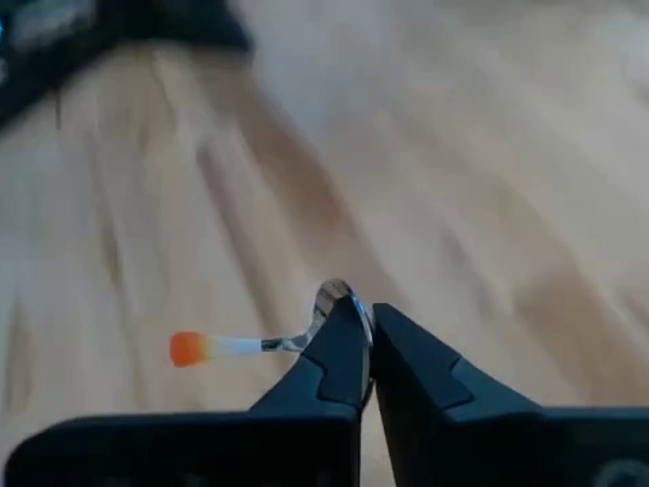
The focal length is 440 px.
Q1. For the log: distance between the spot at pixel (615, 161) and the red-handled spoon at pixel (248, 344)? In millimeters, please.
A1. Roughly 242 millimeters.

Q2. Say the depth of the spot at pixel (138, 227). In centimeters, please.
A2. 36.3 centimeters, roughly.

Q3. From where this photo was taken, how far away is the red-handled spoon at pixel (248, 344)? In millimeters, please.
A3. Depth: 278 millimeters.

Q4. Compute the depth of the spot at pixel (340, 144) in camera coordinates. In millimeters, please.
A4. Its depth is about 321 millimeters.

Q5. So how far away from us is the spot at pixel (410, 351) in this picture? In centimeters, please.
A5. Roughly 7.7 centimeters.

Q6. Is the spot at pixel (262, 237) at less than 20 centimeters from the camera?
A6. No.

